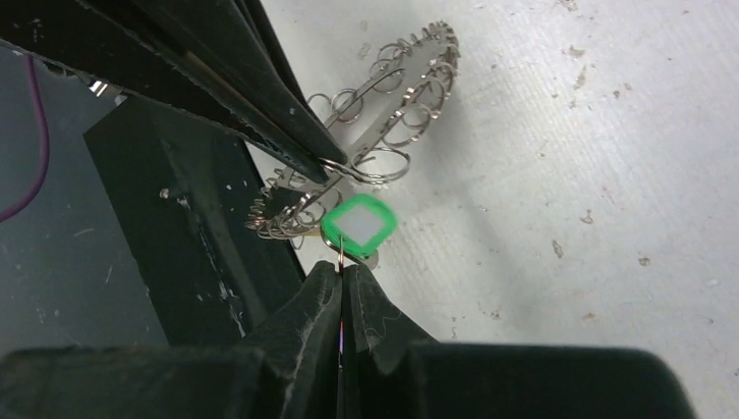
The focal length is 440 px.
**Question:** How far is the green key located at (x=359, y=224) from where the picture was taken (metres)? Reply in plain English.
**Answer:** About 0.167 metres.

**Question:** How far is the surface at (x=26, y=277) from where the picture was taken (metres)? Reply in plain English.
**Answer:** About 0.398 metres.

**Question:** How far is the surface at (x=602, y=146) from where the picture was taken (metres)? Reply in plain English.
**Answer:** About 0.254 metres.

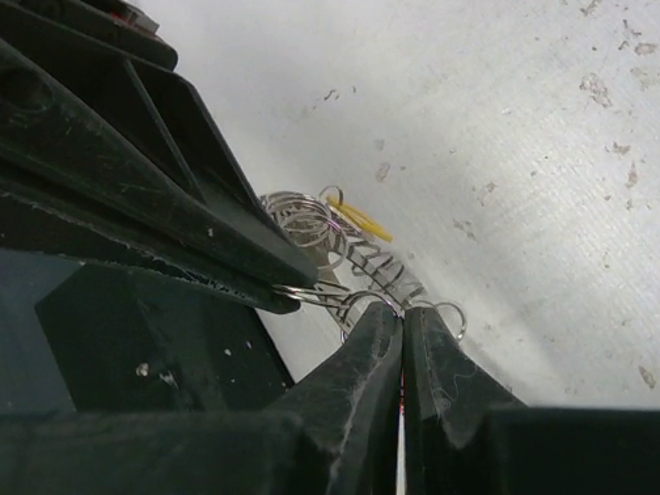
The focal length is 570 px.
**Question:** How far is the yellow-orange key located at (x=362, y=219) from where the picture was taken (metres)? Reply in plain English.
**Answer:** About 0.321 metres.

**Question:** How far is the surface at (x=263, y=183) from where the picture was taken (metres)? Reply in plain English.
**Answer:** About 0.356 metres.

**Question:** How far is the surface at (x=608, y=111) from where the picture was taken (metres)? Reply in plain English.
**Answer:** About 0.275 metres.

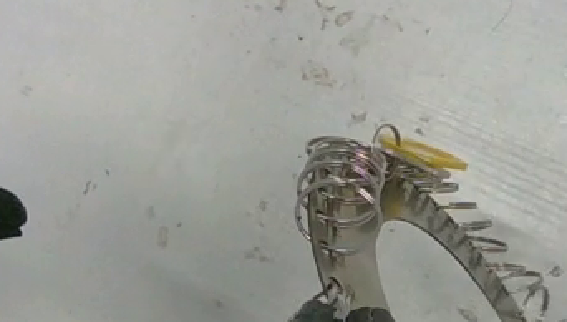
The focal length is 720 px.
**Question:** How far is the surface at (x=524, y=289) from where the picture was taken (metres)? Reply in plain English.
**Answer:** About 0.314 metres.

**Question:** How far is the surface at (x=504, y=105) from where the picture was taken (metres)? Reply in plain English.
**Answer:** About 0.338 metres.

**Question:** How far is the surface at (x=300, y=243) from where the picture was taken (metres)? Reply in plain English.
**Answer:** About 0.369 metres.

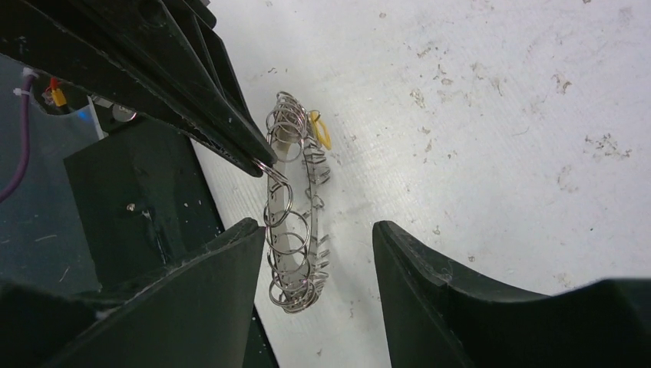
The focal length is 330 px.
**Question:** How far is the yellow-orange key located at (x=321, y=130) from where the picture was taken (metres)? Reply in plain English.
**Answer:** About 0.332 metres.

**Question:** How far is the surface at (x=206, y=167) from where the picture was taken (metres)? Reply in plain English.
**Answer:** About 0.339 metres.

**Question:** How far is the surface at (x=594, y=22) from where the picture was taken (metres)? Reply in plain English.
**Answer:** About 0.320 metres.

